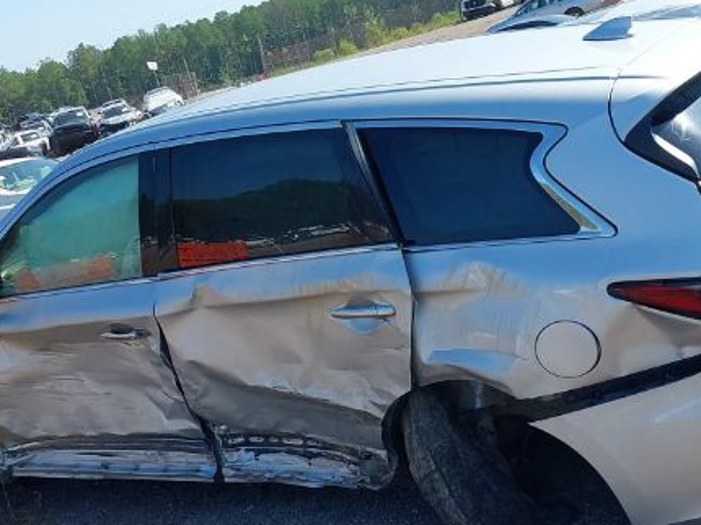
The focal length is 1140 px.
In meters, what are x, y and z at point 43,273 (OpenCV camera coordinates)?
(-1.41, 0.05, 5.23)

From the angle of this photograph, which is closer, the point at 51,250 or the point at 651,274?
the point at 651,274

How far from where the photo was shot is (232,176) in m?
4.68

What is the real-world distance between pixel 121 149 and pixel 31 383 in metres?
1.21

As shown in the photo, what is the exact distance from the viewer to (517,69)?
4.35 metres

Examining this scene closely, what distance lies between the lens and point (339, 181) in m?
4.36

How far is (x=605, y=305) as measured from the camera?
3.70 metres

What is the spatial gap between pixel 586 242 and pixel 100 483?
3271 millimetres

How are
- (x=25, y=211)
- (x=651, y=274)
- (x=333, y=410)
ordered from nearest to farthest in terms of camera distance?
(x=651, y=274) → (x=333, y=410) → (x=25, y=211)

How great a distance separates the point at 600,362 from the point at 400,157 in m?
1.09

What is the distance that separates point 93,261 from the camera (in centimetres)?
507

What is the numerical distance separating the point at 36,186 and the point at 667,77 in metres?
3.00

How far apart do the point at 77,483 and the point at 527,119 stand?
11.1 ft

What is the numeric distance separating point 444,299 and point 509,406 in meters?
0.44

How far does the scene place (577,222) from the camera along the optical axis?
3812 mm

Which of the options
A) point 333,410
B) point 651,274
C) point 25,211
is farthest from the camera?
point 25,211

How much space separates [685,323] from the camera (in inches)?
142

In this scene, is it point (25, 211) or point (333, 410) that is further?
point (25, 211)

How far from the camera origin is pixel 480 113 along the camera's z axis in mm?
4053

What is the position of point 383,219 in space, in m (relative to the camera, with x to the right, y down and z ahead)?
(0.12, -0.16, 4.23)

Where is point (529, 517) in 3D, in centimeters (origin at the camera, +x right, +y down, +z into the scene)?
(68, 97, 432)

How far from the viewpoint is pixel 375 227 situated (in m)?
4.24

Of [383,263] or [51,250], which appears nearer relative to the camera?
[383,263]
